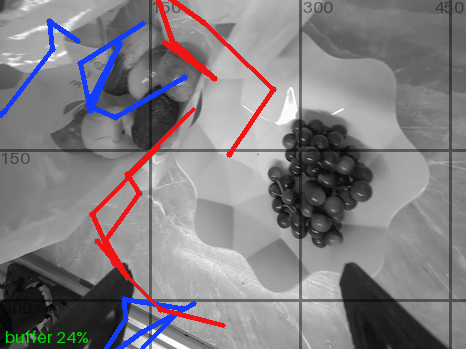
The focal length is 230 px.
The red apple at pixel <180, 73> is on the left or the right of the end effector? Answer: left
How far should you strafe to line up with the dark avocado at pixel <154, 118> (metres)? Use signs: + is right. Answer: -0.11
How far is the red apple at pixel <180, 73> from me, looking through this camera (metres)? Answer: 0.28
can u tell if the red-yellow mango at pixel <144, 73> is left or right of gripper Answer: left
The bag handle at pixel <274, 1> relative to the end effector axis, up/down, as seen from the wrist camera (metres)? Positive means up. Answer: 0.10
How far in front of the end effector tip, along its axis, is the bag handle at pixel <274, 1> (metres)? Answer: 0.11
